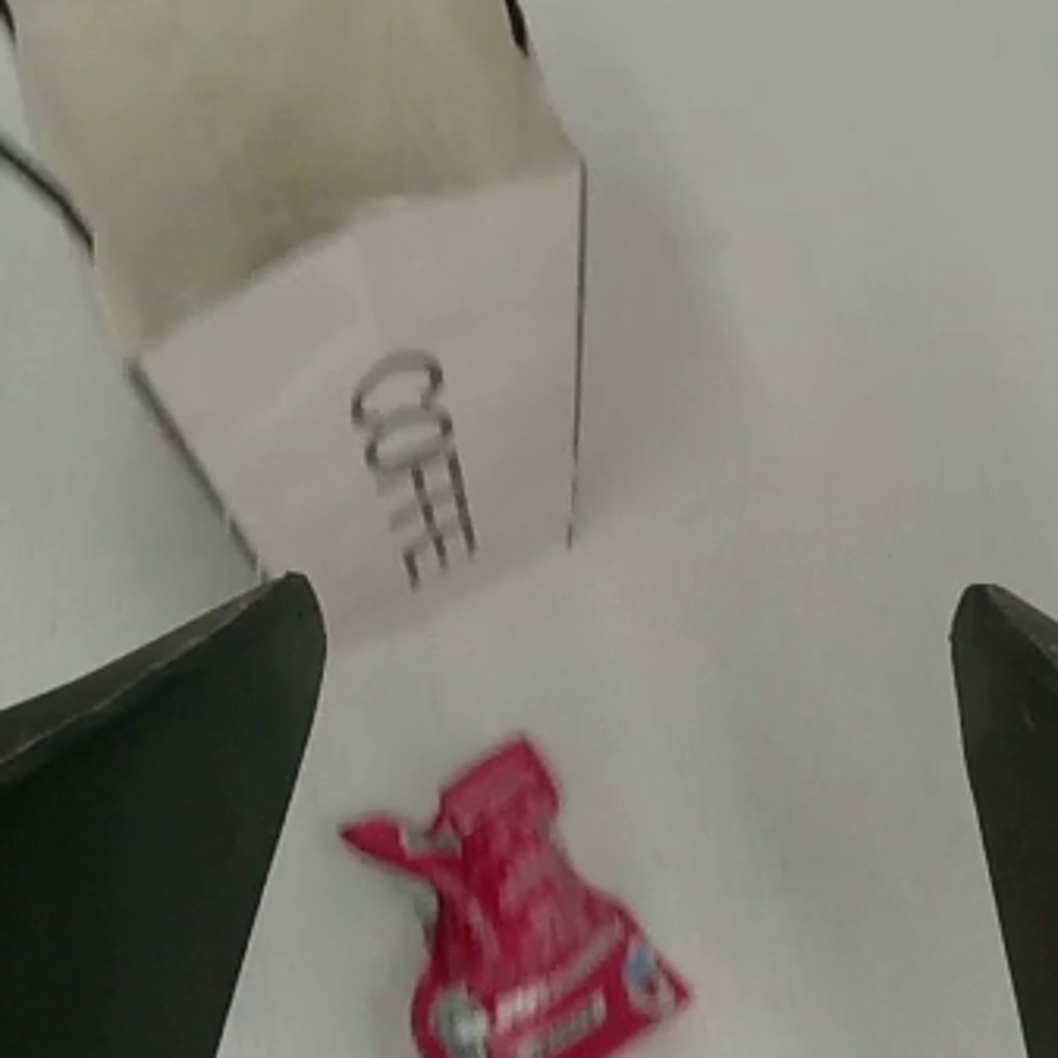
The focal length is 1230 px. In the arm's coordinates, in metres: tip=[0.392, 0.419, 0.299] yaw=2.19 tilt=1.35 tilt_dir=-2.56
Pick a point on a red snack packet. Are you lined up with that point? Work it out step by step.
Red snack packet: pixel (544, 977)
Where the gripper would land if lowered straight down: (539, 891)
Gap right in the image ~ 0.003 m
Gap up in the image ~ -0.025 m
Image right, in the arm's axes = (cos(yaw), sin(yaw)) = (cos(2.19), sin(2.19)) = (-0.580, 0.814)
Image up, in the arm's axes = (-sin(yaw), cos(yaw)) = (-0.814, -0.580)
Move = gap right * image right + gap up * image up = 0.003 * (-0.580, 0.814) + (-0.025) * (-0.814, -0.580) = (0.019, 0.017) m
New position = tip + move = (0.392, 0.419) + (0.019, 0.017) = (0.411, 0.436) m
Distance to move = sqrt(0.019**2 + 0.017**2) = 0.025 m
Lined up (within 0.02 m)? 0.025 >= 0.02, so no
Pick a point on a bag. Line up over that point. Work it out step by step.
Bag: pixel (306, 145)
Where the gripper would land if lowered straight down: (539, 891)
Gap right in the image ~ -0.090 m
Gap up in the image ~ 0.214 m
Image right, in the arm's axes = (cos(yaw), sin(yaw)) = (cos(2.19), sin(2.19)) = (-0.580, 0.814)
Image up, in the arm's axes = (-sin(yaw), cos(yaw)) = (-0.814, -0.580)
Move = gap right * image right + gap up * image up = -0.090 * (-0.580, 0.814) + 0.214 * (-0.814, -0.580) = (-0.122, -0.197) m
New position = tip + move = (0.392, 0.419) + (-0.122, -0.197) = (0.270, 0.222) m
Distance to move = sqrt((-0.122)**2 + (-0.197)**2) = 0.232 m
Lined up before moving (within 0.02 m)? 0.232 >= 0.02, so no
